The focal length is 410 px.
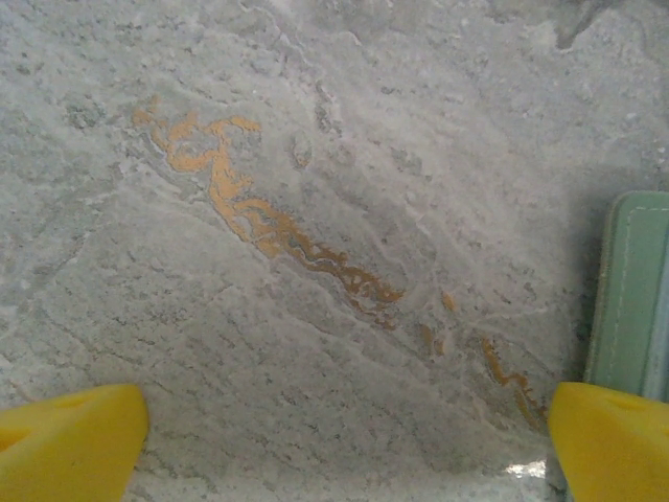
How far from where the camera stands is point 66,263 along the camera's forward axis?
0.298 ft

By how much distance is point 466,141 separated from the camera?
0.09 m

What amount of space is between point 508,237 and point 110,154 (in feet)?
0.30

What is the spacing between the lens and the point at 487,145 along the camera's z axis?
0.09 metres

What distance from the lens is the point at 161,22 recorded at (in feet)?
0.29

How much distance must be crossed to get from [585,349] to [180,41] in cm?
11.5

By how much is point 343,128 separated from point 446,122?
23 millimetres

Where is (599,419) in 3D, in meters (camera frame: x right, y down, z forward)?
(0.049, 0.031, 0.076)

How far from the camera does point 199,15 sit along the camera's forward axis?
3.44 inches

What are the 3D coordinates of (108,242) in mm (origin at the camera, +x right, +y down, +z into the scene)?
(-52, -2, 91)

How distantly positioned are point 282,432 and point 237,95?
77 millimetres

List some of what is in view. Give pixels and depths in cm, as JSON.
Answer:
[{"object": "desk", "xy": [314, 157], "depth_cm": 9.1}]

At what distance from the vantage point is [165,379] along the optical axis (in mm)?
94

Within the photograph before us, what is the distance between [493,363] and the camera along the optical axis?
0.314 ft

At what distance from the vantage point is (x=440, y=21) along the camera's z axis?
0.09m
